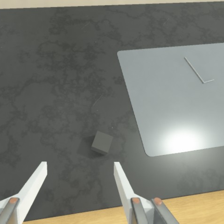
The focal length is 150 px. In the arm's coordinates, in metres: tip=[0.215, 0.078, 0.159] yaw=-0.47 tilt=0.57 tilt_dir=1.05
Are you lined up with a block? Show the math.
Block: at (101, 142)
Spot straight below the gripper: (81, 171)
Offset right in the picture ≈ 0.033 m
Offset up in the picture ≈ 0.044 m
Picture right, in the arm's axes = (cos(yaw), sin(yaw)) = (cos(-0.47), sin(-0.47)) = (0.892, -0.453)
Picture up, in the arm's axes = (-sin(yaw), cos(yaw)) = (0.453, 0.892)
Move = offset right · picture right + offset up · picture up = 0.033 · (0.892, -0.453) + 0.044 · (0.453, 0.892) = (0.049, 0.024) m
New position = tip + move = (0.215, 0.078) + (0.049, 0.024) = (0.264, 0.102) m
Length of the move = √(0.049² + 0.024²) = 0.055 m
Lined up (within 0.02 m)? 0.055 ≥ 0.02, so no
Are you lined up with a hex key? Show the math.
Hex key: at (196, 73)
Spot straight below the gripper: (81, 171)
Offset right in the picture ≈ 0.263 m
Offset up in the picture ≈ 0.214 m
Picture right, in the arm's axes = (cos(yaw), sin(yaw)) = (cos(-0.47), sin(-0.47)) = (0.892, -0.453)
Picture up, in the arm's axes = (-sin(yaw), cos(yaw)) = (0.453, 0.892)
Move = offset right · picture right + offset up · picture up = 0.263 · (0.892, -0.453) + 0.214 · (0.453, 0.892) = (0.332, 0.072) m
New position = tip + move = (0.215, 0.078) + (0.332, 0.072) = (0.547, 0.150) m
Length of the move = √(0.332² + 0.072²) = 0.340 m
Lined up (within 0.02 m)? 0.340 ≥ 0.02, so no
